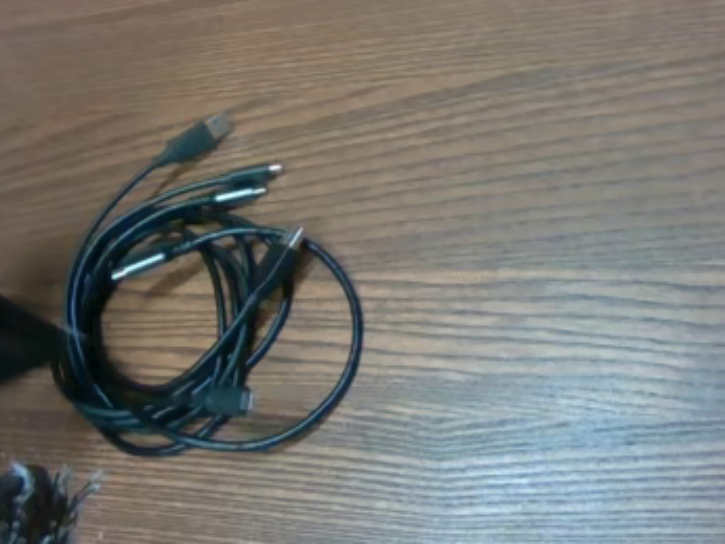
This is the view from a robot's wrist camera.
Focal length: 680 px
Taking depth into account, the point at [19, 280] and the point at [454, 269] are 26.6 centimetres apart.
In camera coordinates, the point at [444, 250] has a depth of 34.6 centimetres.
The range from the camera to the point at [454, 269] is 34.1 centimetres.
The distance from the camera to the point at [583, 221] is 32.9 centimetres.
Of the point at [387, 87] and the point at [164, 505], the more distant from the viewpoint is the point at [387, 87].
From the viewpoint of this photo, the point at [19, 280] is 42.6 centimetres away.
